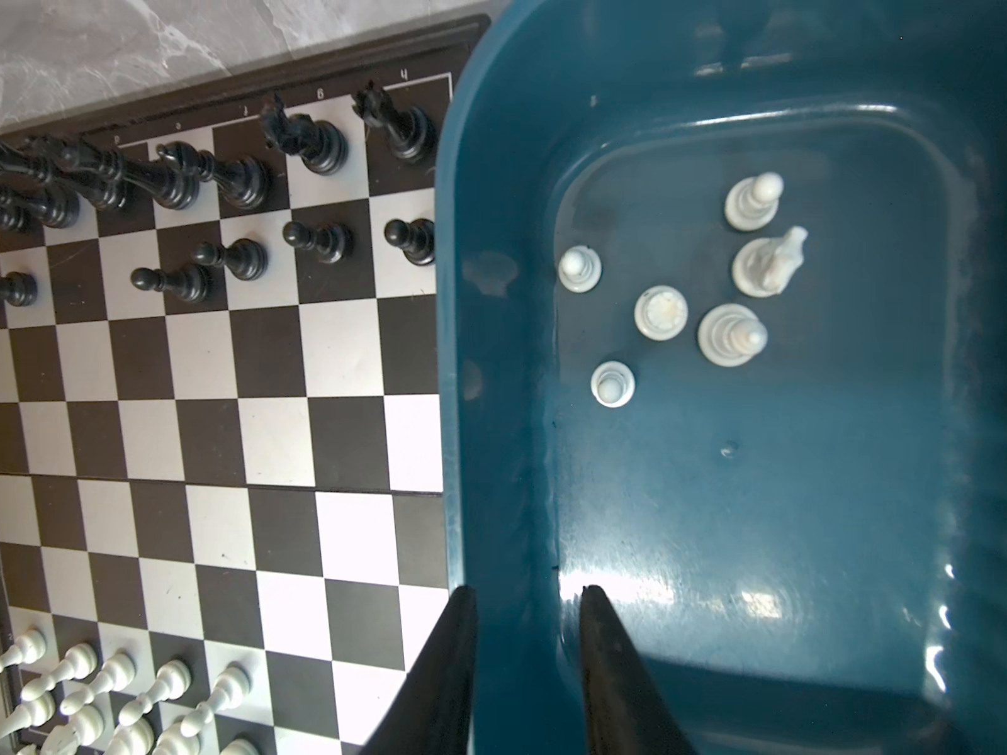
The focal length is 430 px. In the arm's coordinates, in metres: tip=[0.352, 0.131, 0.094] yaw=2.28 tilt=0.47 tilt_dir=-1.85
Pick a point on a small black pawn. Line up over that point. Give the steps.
Small black pawn: at (244, 258)
Where the gripper would land: (574, 486)
Error right in the picture ≈ -0.126 m
Error up in the picture ≈ 0.084 m
Picture right, in the arm's axes = (cos(yaw), sin(yaw)) = (cos(2.28), sin(2.28)) = (-0.651, 0.759)
Picture up, in the arm's axes = (-sin(yaw), cos(yaw)) = (-0.759, -0.651)
Move = error right * picture right + error up * picture up = -0.126 * (-0.651, 0.759) + 0.084 * (-0.759, -0.651) = (0.018, -0.150) m
Goal = tip + move = (0.352, 0.131) + (0.018, -0.150) = (0.370, -0.019) m
Distance to move = sqrt(0.018^2 + (-0.150)^2) = 0.151 m
Lined up before the move (within 0.02 m)? 0.151 >= 0.02, so no
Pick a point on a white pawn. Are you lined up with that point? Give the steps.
White pawn: at (752, 200)
Where the gripper would land: (574, 486)
Error right in the picture ≈ 0.058 m
Error up in the picture ≈ 0.095 m
Picture right, in the arm's axes = (cos(yaw), sin(yaw)) = (cos(2.28), sin(2.28)) = (-0.651, 0.759)
Picture up, in the arm's axes = (-sin(yaw), cos(yaw)) = (-0.759, -0.651)
Move = error right * picture right + error up * picture up = 0.058 * (-0.651, 0.759) + 0.095 * (-0.759, -0.651) = (-0.110, -0.018) m
Goal = tip + move = (0.352, 0.131) + (-0.110, -0.018) = (0.242, 0.113) m
Distance to move = sqrt((-0.110)^2 + (-0.018)^2) = 0.111 m
Lined up (within 0.02 m)? 0.111 >= 0.02, so no
